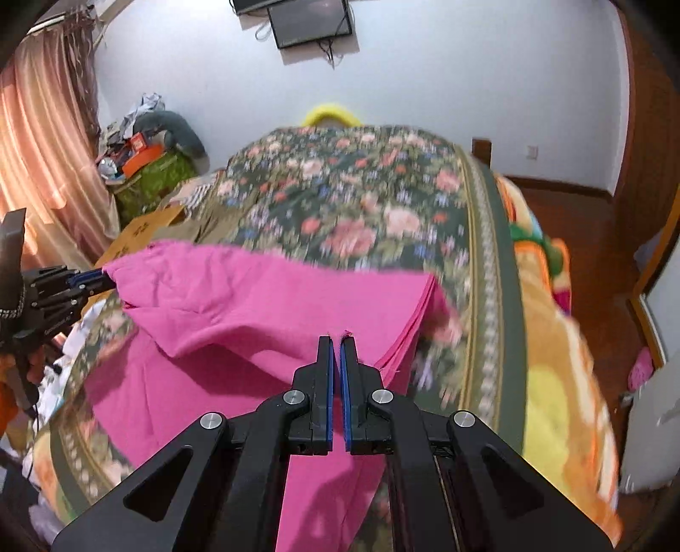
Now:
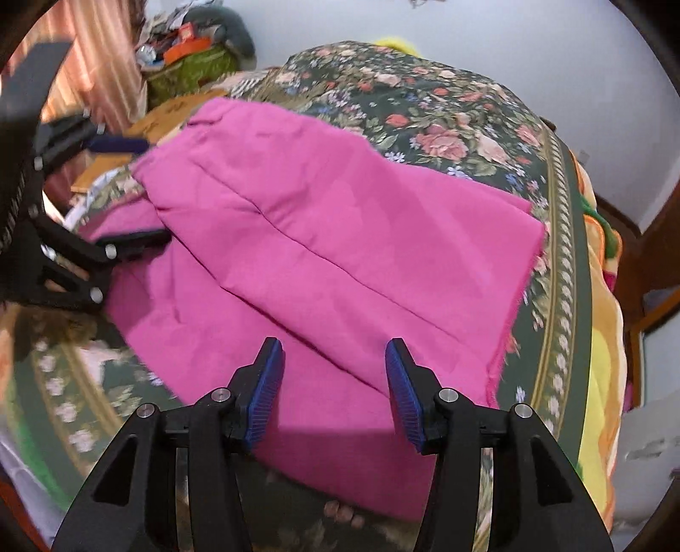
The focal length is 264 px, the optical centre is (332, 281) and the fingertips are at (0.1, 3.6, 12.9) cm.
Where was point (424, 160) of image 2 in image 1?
[334, 262]
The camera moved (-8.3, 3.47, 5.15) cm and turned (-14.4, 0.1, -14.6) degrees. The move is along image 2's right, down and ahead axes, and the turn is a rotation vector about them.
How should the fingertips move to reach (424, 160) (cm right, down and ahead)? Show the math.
Same point in image 1: (334, 262)
Lens distortion: too large to triangulate
Estimated depth ≈ 24.9 cm
Right of the camera ≈ 9.9 cm
Down from the camera ≈ -13.0 cm
Offset = (right, down, depth) - fingertips = (9.9, -13.0, 24.9) - (0.1, 3.6, 12.9) = (9.8, -16.6, 12.0) cm
Is that point where the fingertips would close? no
